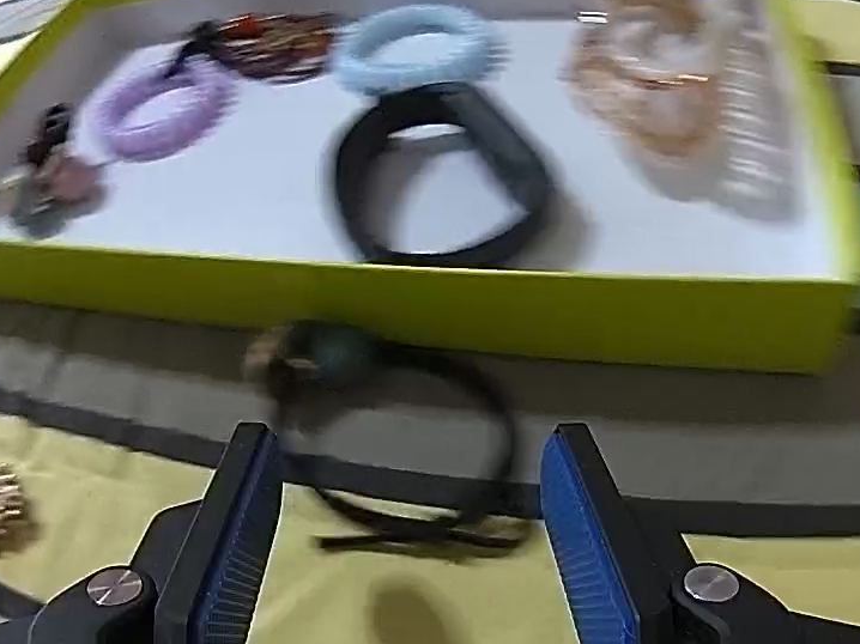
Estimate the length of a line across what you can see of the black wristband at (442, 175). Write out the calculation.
Actual span ≈ 5.7 cm
Opposite edges: (332, 175), (550, 175)
Span in pixels = 550 − 332 = 218 px
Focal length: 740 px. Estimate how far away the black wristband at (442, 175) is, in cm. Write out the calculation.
Distance from the camera = focal length × actual span / span in pixels = 740 × 5.7 / 218 = 19.3 cm
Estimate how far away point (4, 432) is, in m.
0.178
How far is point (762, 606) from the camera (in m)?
0.070
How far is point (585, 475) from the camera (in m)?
0.099
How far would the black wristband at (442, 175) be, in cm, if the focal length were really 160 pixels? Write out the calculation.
Distance from the camera = focal length × actual span / span in pixels = 160 × 5.7 / 218 = 4.2 cm
